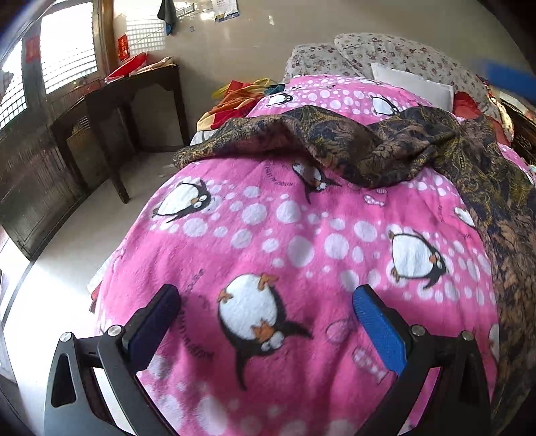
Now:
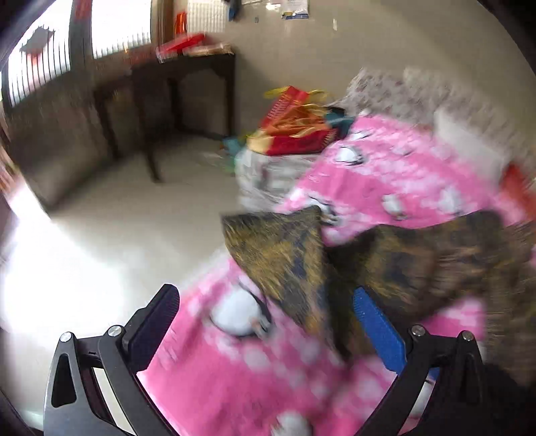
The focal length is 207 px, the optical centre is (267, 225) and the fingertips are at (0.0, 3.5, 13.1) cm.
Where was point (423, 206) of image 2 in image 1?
[356, 113]
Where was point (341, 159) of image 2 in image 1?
[272, 103]
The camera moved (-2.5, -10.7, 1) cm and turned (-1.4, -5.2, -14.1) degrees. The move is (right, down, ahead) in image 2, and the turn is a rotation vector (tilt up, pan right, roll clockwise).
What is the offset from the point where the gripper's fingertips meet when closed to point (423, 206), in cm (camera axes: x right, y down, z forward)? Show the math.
Match in image 1: (356, 113)
Lens distortion: too large to triangulate
Depth ≈ 23.1 cm
Right of the camera ≈ 22.2 cm
Down from the camera ≈ -2.7 cm
From the fingertips = (right, down, depth) − fingertips = (22.2, -2.7, 23.1) − (0.0, 3.5, 13.1) = (22.2, -6.2, 10.0) cm
Between the fingers? no
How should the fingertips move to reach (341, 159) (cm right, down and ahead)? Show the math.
Match in image 1: (272, 103)
Lens distortion: too large to triangulate
Depth ≈ 29.9 cm
Right of the camera ≈ 11.7 cm
Down from the camera ≈ -10.4 cm
From the fingertips = (right, down, depth) − fingertips = (11.7, -10.4, 29.9) − (0.0, 3.5, 13.1) = (11.7, -13.9, 16.8) cm
Between the fingers? no
